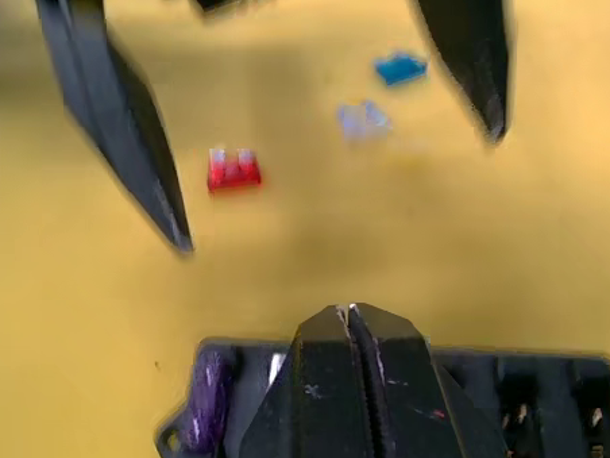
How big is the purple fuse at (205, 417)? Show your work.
Physical span ≈ 2.2 cm
Edge pixels: (198, 453), (218, 351)
Apparent span = sqrt((218 - 198)^2 + (453 - 351)^2) = 104 px
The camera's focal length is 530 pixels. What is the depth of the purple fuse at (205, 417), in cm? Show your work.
Depth = focal length * physical span / apparent span = 530 * 2.2 / 104 = 11.2 cm
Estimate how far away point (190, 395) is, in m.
0.11
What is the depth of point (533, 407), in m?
0.11
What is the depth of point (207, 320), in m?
0.15
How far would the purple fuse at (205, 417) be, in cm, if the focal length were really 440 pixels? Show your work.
Depth = focal length * physical span / apparent span = 440 * 2.2 / 104 = 9.3 cm
